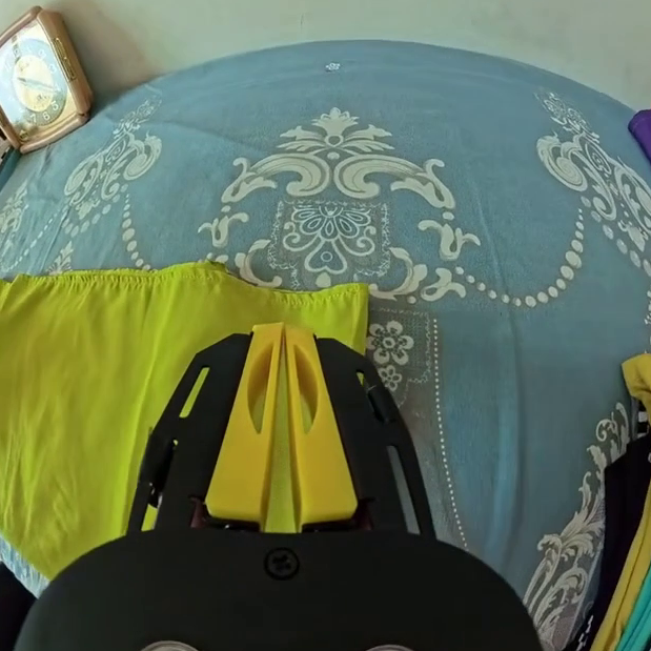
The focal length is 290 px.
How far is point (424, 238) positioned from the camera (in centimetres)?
23.2

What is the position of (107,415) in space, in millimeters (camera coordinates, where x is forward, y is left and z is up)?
(202, 186, -79)

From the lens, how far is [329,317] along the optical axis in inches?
8.29

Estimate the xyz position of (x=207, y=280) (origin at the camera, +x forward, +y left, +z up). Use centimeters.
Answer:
(22.5, 9.5, 3.7)

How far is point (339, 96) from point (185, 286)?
299 millimetres

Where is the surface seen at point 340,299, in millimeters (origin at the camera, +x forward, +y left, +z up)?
(215, -11, 19)

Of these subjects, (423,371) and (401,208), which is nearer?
(423,371)

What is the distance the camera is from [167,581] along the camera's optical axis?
1.37 inches

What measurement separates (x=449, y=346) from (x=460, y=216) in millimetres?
118

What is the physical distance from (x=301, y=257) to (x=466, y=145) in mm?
218

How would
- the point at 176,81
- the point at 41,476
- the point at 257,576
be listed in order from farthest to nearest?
the point at 176,81
the point at 41,476
the point at 257,576

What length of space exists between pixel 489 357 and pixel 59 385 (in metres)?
0.385

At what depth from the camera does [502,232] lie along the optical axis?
22.7 centimetres

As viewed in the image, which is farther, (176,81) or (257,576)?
(176,81)

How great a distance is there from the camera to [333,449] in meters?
0.072

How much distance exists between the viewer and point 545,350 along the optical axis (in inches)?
7.47

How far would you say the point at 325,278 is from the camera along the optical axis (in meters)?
0.227

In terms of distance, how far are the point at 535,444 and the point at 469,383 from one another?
68 mm

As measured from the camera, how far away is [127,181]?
1.007 feet

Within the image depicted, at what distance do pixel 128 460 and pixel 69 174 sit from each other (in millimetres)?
504

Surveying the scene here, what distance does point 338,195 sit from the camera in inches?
10.06

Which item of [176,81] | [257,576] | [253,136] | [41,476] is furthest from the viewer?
[176,81]

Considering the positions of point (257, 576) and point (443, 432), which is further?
point (443, 432)
